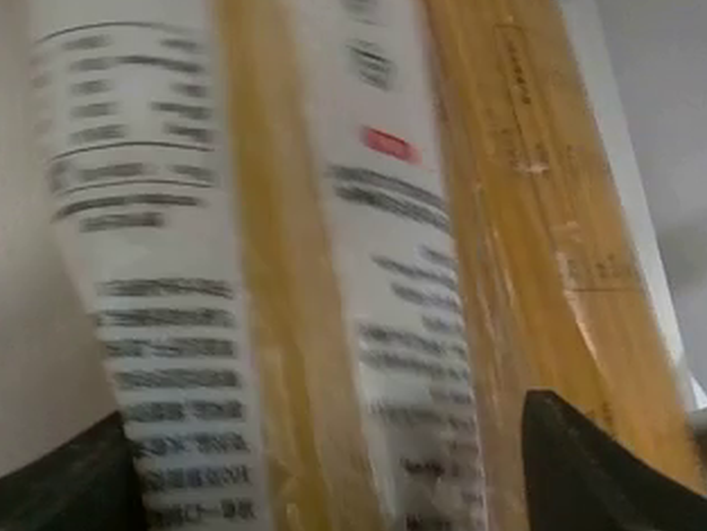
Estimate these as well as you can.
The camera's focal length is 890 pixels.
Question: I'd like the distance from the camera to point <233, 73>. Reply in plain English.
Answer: The camera is 13 cm from point <233, 73>.

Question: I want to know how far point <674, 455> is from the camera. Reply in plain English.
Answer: Close to 20 cm.

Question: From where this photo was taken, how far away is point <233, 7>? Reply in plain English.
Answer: It's 14 cm away.

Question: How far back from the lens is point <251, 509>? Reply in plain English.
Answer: About 12 cm.

